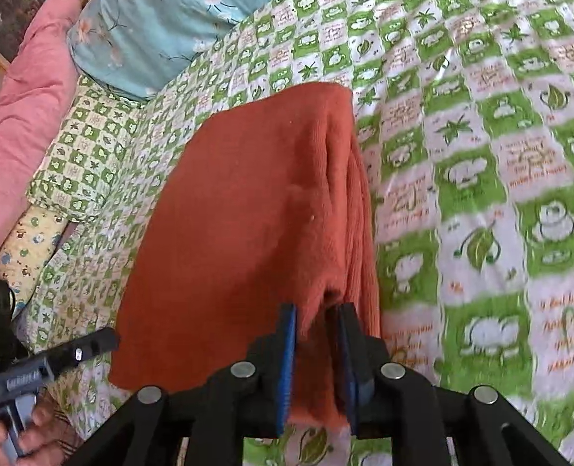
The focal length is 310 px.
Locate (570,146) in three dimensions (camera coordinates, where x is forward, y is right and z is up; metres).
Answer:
(0.108, 0.152, 0.048)

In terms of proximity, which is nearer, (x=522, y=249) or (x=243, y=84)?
(x=522, y=249)

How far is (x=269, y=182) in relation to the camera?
0.21 meters

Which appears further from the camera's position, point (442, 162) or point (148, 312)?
point (148, 312)

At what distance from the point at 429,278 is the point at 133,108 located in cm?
80.7

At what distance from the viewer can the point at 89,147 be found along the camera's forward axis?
0.62 meters

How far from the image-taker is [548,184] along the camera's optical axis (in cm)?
11.0

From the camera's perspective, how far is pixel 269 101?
290 mm

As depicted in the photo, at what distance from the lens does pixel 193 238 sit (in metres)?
0.23

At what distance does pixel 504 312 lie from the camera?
0.327 feet

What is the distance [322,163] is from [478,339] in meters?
0.13

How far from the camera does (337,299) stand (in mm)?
129

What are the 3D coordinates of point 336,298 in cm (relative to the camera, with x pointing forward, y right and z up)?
(12.9, 2.1, -2.8)

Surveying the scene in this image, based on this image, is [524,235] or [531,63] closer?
[524,235]

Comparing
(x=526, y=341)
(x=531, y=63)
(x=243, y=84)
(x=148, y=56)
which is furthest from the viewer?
(x=148, y=56)

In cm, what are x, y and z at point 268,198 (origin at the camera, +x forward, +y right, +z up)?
(20.1, -1.3, 2.3)

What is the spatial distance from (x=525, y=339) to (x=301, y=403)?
0.10 metres

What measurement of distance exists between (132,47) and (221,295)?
656mm

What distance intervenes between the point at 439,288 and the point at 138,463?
134 millimetres

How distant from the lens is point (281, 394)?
7.5 cm

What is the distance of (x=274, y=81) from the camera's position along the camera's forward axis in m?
0.38

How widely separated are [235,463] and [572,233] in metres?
0.15

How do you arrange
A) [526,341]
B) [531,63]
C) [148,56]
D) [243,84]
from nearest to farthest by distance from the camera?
1. [526,341]
2. [531,63]
3. [243,84]
4. [148,56]
